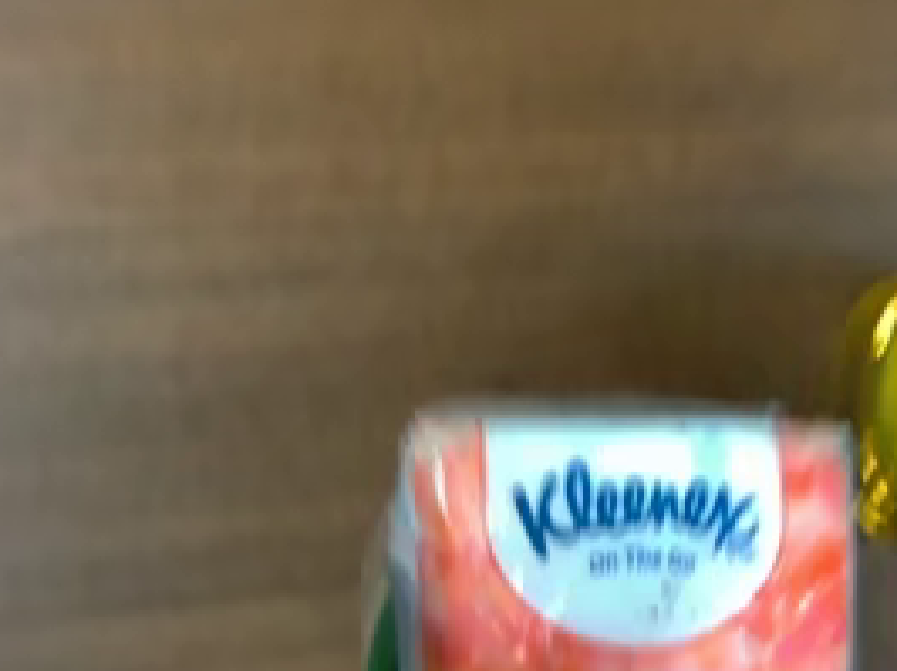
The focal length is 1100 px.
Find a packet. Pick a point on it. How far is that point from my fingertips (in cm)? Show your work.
Where the fingertips would meet: at (513, 605), depth: about 9.5 cm
Packet: at (625, 554), depth: about 12.7 cm
Forward = object depth - fingertip depth = 12.7 - 9.5 = 3.2 cm
Right of the fingertips: about 1.3 cm
Down from the fingertips: about 0.5 cm
Total distance = sqrt(forward^2 + right^2 + down^2) = sqrt(3.2^2 + 1.3^2 + 0.5^2) = 3.5 cm
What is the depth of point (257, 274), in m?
0.23
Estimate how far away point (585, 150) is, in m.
0.24
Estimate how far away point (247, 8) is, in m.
0.24
